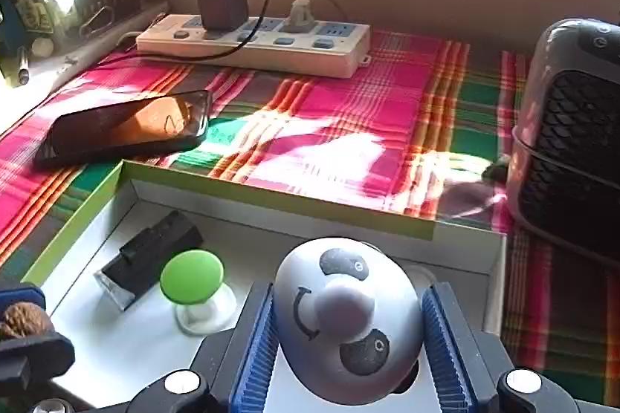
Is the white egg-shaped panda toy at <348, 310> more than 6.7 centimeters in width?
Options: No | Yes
No
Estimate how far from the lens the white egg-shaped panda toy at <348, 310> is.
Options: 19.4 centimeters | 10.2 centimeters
10.2 centimeters
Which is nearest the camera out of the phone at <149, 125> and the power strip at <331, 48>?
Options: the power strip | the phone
the phone
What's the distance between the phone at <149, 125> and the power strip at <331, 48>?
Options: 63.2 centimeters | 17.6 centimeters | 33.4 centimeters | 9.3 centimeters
17.6 centimeters
